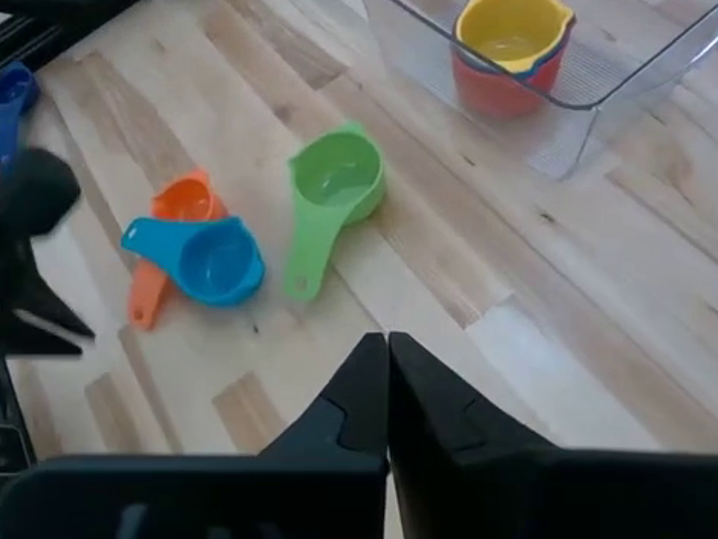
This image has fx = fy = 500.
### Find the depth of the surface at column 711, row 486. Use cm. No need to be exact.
Roughly 3 cm.

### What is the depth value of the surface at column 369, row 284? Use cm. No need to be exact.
Roughly 38 cm.

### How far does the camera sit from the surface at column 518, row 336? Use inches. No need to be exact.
Roughly 14 in.

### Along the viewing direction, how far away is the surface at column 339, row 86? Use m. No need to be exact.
Roughly 0.47 m.

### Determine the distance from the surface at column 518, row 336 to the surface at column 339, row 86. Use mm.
Roughly 281 mm.

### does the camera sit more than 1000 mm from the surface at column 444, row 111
No.

